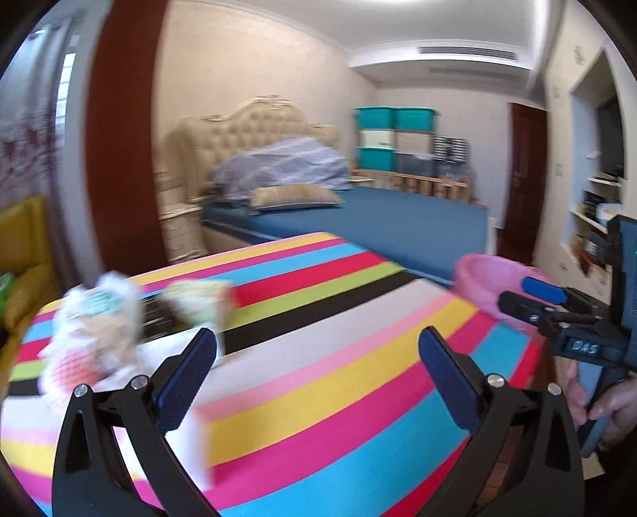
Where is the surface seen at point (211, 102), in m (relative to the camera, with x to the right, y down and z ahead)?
(-0.927, -1.370, 1.655)

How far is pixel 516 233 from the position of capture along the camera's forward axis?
2691mm

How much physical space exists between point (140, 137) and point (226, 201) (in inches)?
44.77

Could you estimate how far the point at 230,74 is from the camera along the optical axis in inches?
66.04

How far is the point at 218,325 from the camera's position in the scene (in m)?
0.306

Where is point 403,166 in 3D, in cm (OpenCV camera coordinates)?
(113.5, -126.1, 298.9)

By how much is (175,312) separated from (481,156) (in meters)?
4.034

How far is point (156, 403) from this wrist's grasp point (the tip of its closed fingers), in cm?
9.1

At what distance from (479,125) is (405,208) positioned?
2696 mm

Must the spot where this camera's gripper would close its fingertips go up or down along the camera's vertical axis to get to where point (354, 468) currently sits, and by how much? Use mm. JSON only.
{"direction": "down", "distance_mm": 136}

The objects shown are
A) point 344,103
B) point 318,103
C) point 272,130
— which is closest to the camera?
point 272,130

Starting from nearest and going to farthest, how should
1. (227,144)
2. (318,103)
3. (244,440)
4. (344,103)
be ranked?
(244,440) → (227,144) → (318,103) → (344,103)

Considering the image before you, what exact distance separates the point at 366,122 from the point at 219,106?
7.031 ft

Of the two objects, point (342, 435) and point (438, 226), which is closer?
point (342, 435)

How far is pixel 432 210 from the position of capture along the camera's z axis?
1.548 metres

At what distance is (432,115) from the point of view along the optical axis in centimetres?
253.1

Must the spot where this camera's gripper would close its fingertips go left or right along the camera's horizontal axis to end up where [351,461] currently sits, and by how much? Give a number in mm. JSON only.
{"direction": "right", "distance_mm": 27}

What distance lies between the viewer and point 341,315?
34.6cm

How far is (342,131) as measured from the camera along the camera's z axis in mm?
3049

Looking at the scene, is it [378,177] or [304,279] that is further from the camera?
[378,177]

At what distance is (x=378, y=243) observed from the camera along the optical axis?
0.963m

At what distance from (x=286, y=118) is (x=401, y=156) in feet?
5.346

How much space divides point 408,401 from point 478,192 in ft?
12.879

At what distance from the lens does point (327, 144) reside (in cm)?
275.2

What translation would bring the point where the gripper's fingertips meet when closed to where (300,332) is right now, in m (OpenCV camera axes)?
(-0.024, 0.059, 0.183)

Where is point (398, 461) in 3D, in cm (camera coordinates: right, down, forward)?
(6.7, 17.0, 14.7)

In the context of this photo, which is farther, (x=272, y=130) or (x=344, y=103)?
(x=344, y=103)
